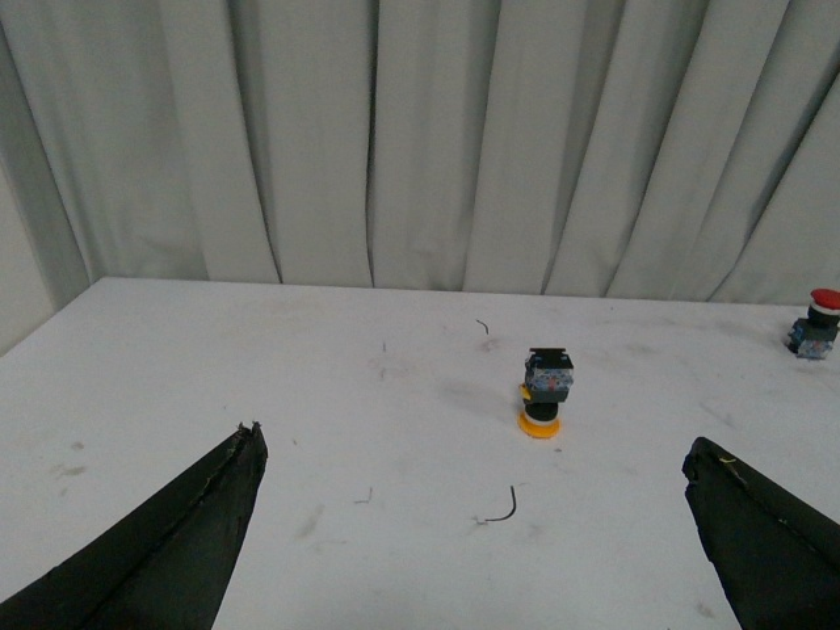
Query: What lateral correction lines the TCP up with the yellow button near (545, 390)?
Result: 9.8 centimetres right
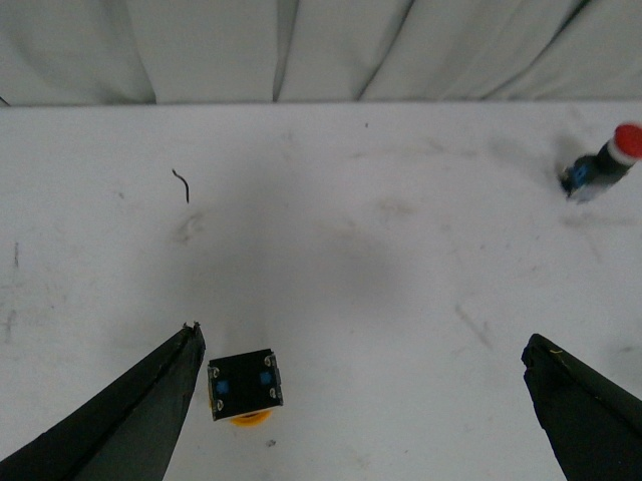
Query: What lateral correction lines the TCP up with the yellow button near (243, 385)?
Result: 4.9 centimetres left
